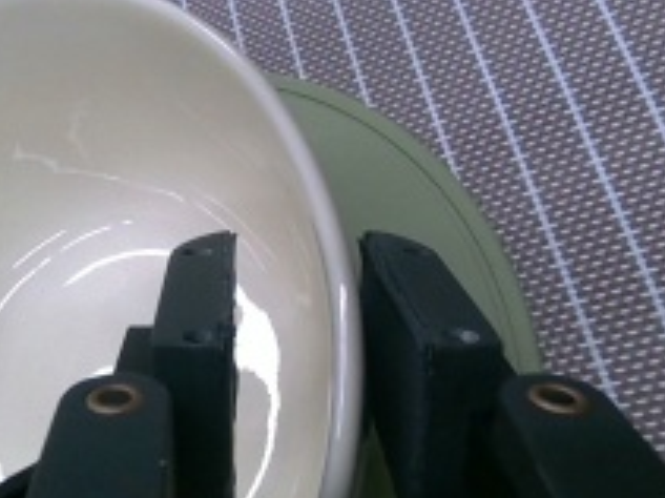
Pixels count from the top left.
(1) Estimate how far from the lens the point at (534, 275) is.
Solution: I'd estimate 13.7 centimeters.
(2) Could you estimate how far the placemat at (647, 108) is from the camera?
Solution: 14.1 centimeters or so.
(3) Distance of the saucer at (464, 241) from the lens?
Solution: I'd say 13.8 centimeters.
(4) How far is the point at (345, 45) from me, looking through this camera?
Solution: It's roughly 16.3 centimeters from the lens.
